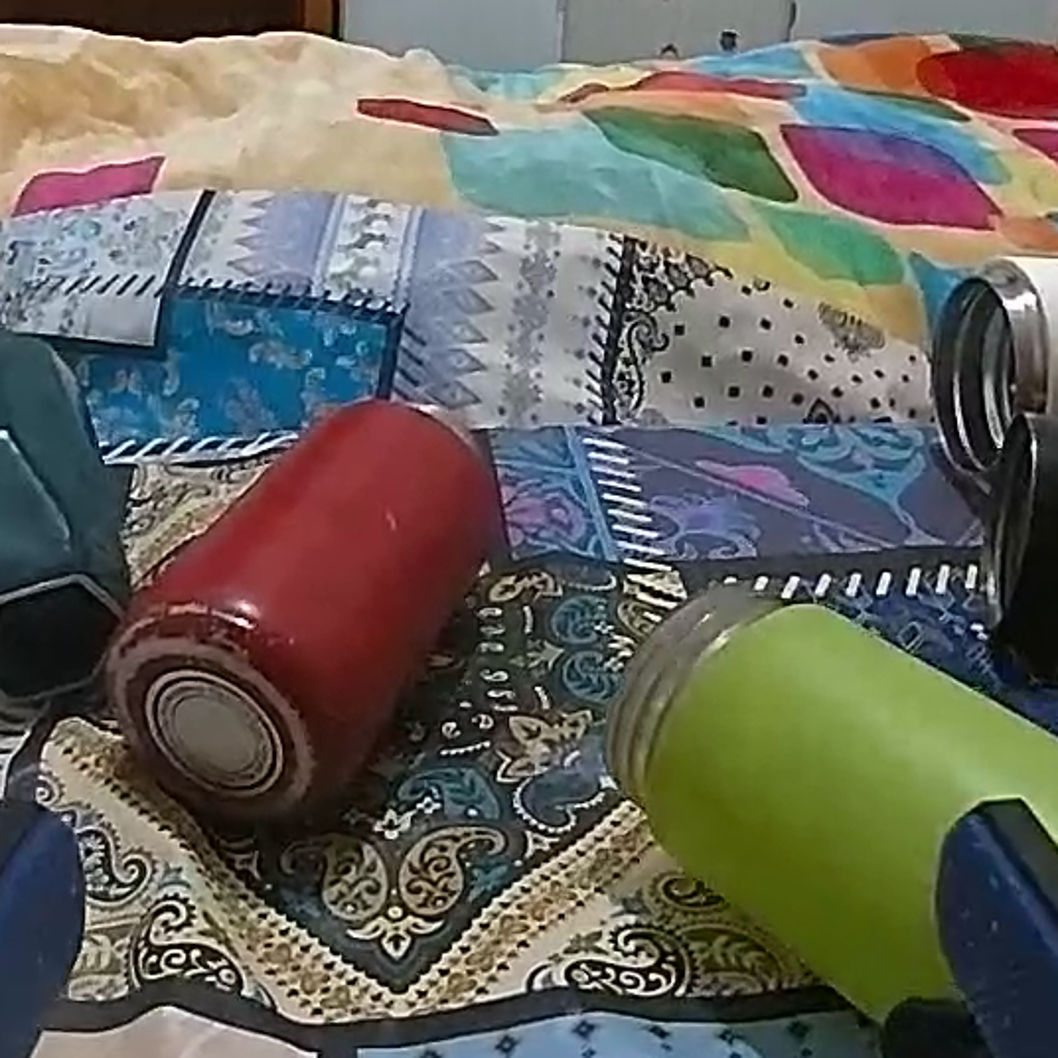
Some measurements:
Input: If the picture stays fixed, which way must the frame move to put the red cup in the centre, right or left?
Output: left
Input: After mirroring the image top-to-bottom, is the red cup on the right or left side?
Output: left
